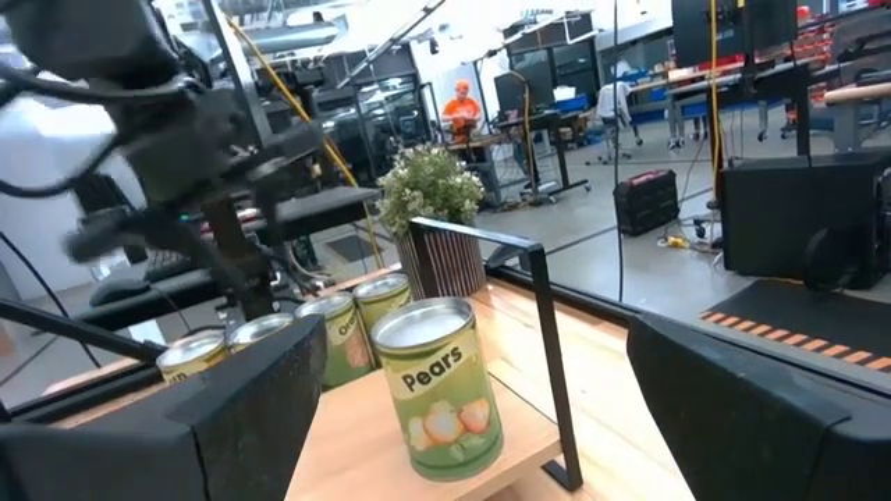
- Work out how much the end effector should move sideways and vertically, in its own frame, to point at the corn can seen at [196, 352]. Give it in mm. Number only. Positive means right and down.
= -246, 185
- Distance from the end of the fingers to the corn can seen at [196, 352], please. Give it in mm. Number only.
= 411
